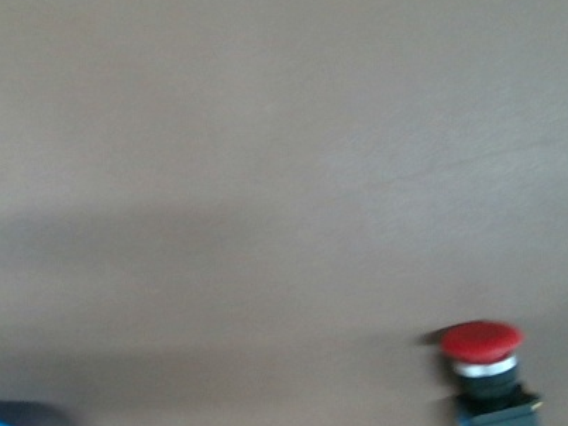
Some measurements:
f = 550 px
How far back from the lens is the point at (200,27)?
about 0.300 m
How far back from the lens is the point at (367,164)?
about 0.305 m
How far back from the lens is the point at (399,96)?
about 0.306 m
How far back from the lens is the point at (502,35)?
about 0.308 m
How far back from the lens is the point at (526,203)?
about 0.310 m
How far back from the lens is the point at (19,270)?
about 0.294 m
